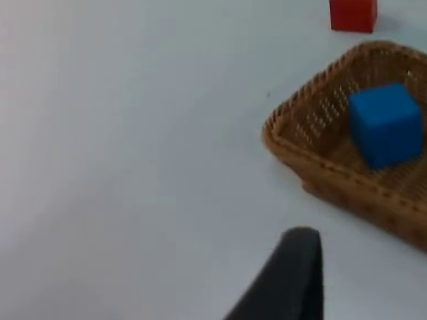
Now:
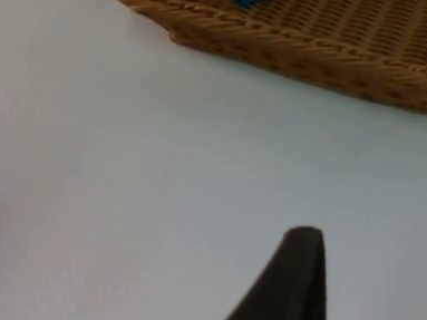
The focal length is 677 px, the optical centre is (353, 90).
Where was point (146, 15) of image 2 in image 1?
[288, 165]
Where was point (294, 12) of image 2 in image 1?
[419, 182]
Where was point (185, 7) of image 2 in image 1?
[326, 166]
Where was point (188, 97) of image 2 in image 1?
hidden
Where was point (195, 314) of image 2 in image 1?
out of view
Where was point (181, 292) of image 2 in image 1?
out of view
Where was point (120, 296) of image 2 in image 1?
out of view
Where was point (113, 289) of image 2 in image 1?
out of view
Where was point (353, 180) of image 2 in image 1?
out of view
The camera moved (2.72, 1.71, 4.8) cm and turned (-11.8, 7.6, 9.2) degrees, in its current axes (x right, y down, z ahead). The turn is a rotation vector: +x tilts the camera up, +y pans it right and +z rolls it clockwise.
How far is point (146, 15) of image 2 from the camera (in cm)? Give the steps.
Match in image 1: (288, 165)
Lens distortion: small
Without the rotation = (288, 165) rotated by (11.8, -7.6, -9.2) degrees = (198, 43)
Shift in x = 198 - 146 = 52 px
Pixels from centre = 198 - 353 = -155 px
Depth = (focal length * move right - pixels from centre * move ahead) / shift = (677 * 2.72 - (-155) * 4.8) / 52 = (1841.44 - (-744)) / 52 = 2585.44 / 52 = 49.7 cm
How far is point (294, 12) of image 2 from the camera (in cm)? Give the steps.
Match in image 1: (419, 182)
Lens distortion: small
Without the rotation = (419, 182) rotated by (11.8, -7.6, -9.2) degrees = (331, 38)
Shift in x = 331 - 294 = 37 px
Pixels from centre = 331 - 353 = -22 px
Depth = (focal length * move right - pixels from centre * move ahead) / shift = (677 * 2.72 - (-22) * 4.8) / 37 = (1841.44 - (-105.6)) / 37 = 1947.04 / 37 = 52.6 cm
